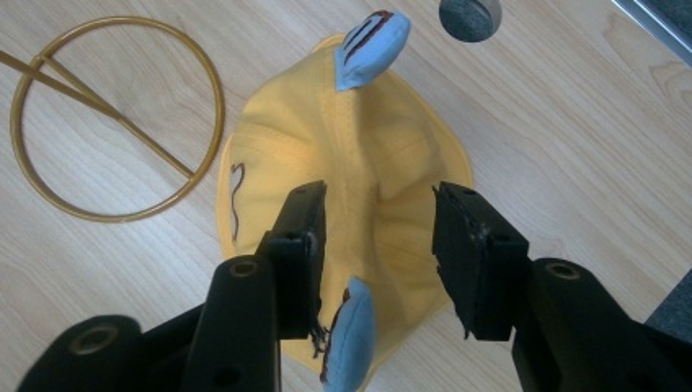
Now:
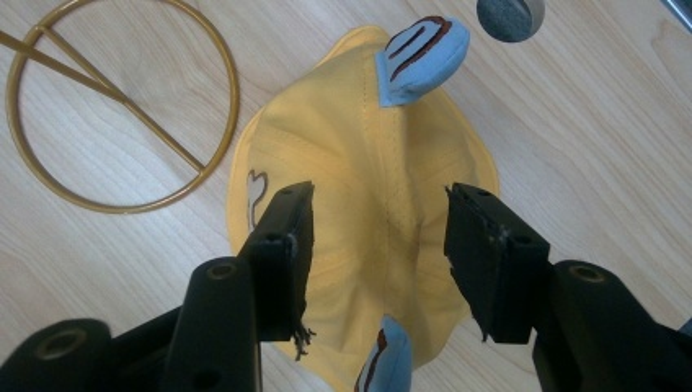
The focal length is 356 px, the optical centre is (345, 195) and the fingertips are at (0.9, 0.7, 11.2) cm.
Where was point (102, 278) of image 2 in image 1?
[100, 285]
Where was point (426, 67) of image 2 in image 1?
[371, 51]
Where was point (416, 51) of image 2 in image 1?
[363, 38]
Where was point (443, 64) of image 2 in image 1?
[385, 47]
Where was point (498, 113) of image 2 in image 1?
[467, 107]
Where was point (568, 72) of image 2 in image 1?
[529, 66]
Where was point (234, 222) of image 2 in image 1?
[222, 223]
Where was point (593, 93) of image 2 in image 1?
[554, 83]
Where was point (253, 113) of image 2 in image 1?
[238, 121]
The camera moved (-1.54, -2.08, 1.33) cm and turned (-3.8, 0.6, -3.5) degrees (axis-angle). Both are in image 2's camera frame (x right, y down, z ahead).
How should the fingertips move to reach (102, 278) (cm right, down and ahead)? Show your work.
Same point in image 1: (100, 285)
Lens distortion: small
With the camera's turn undone = (100, 285) rotated by (3.8, -0.6, 3.5) degrees = (93, 246)
Disparity in y = 246 − 278 = -32 px
Pixels from centre = 246 − 195 = 51 px
Depth = (focal length × move down − pixels from centre × move ahead) / disparity = (356 × (-2.08) − 51 × 1.33) / (-32) = (-740.48 − 67.83) / (-32) = -808.31 / (-32) = 25.3 cm
Right of the camera ≈ -17.5 cm
Down from the camera ≈ 5.9 cm
Offset = (right, down, depth) − fingertips = (-17.5, 5.9, 25.3) − (0.9, 0.7, 11.2) = (-18.4, 5.2, 14.1) cm
Would the fingertips close on that exact spot? no
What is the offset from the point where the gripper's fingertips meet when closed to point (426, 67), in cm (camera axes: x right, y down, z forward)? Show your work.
Same point in image 1: (371, 51)
Lens distortion: small
With the camera's turn undone = (371, 51) rotated by (3.8, -0.6, 3.5) degrees = (378, 25)
Disparity in x = 378 − 426 = -48 px
Pixels from centre = 378 − 345 = 33 px
Depth = (focal length × move right − pixels from centre × move ahead) / disparity = (356 × (-1.54) − 33 × 1.33) / (-48) = (-548.24 − 43.89) / (-48) = -592.13 / (-48) = 12.3 cm
Right of the camera = (x − centre x) × depth / focal length = (426 − 345) × 12.3 / 356 = 2.8 cm
Down from the camera = (y − centre y) × depth / focal length = (67 − 195) × 12.3 / 356 = -4.4 cm
Offset = (right, down, depth) − fingertips = (2.8, -4.4, 12.3) − (0.9, 0.7, 11.2) = (1.9, -5.1, 1.1) cm
Would the fingertips close on that exact spot? no
